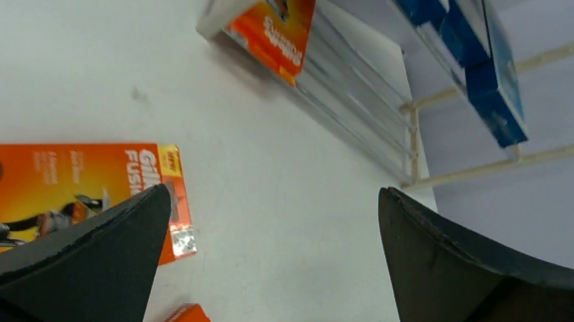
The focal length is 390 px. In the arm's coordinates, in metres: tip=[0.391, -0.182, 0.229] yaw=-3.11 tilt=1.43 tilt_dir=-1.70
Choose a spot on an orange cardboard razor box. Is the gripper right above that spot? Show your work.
Orange cardboard razor box: pixel (34, 190)
Going straight down, the gripper lands at: (68, 260)
Error right in the picture ≈ -0.040 m
Error up in the picture ≈ 0.035 m
Picture right, in the arm's axes = (cos(yaw), sin(yaw)) = (cos(-3.11), sin(-3.11)) = (-1.000, -0.032)
Picture up, in the arm's axes = (-sin(yaw), cos(yaw)) = (0.032, -1.000)
Move = error right × picture right + error up × picture up = -0.040 × (-1.000, -0.032) + 0.035 × (0.032, -1.000) = (0.041, -0.034) m
Goal = tip + move = (0.391, -0.182) + (0.041, -0.034) = (0.432, -0.216) m
Length of the move = √(0.041² + (-0.034)²) = 0.053 m
Lined up (within 0.02 m)? 0.053 ≥ 0.02, so no
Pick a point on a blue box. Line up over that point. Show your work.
Blue box: pixel (491, 79)
Going straight down, the gripper lands at: (68, 260)
Error right in the picture ≈ 0.311 m
Error up in the picture ≈ 0.215 m
Picture right, in the arm's axes = (cos(yaw), sin(yaw)) = (cos(-3.11), sin(-3.11)) = (-1.000, -0.032)
Picture up, in the arm's axes = (-sin(yaw), cos(yaw)) = (0.032, -1.000)
Move = error right × picture right + error up × picture up = 0.311 × (-1.000, -0.032) + 0.215 × (0.032, -1.000) = (-0.304, -0.225) m
Goal = tip + move = (0.391, -0.182) + (-0.304, -0.225) = (0.087, -0.407) m
Length of the move = √((-0.304)² + (-0.225)²) = 0.378 m
Lined up before moving (within 0.02 m)? 0.378 ≥ 0.02, so no
